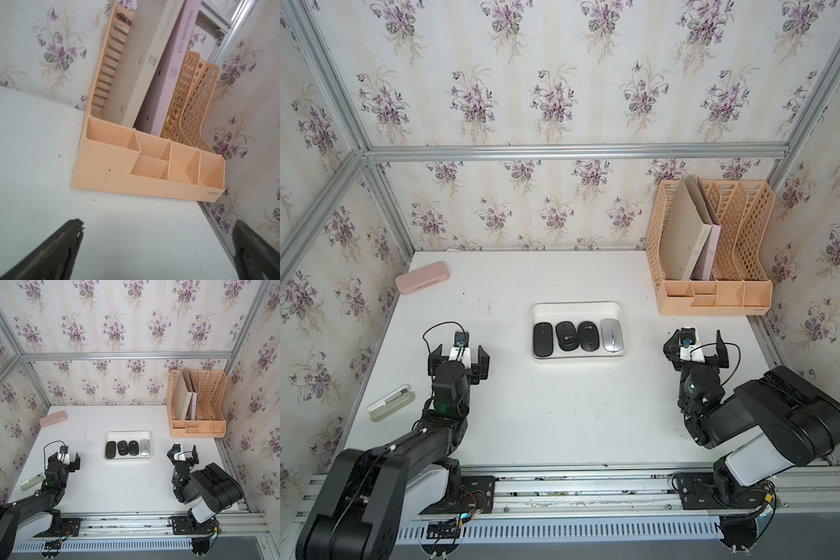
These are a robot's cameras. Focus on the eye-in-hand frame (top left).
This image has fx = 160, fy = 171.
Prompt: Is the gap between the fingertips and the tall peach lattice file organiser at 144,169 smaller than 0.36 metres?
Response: Yep

